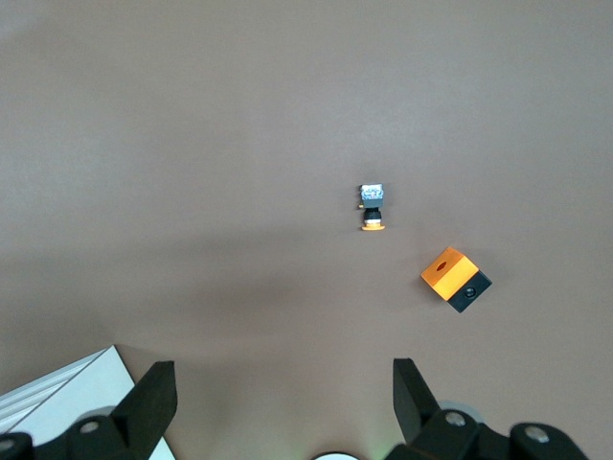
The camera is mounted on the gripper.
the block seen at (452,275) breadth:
0.09 meters
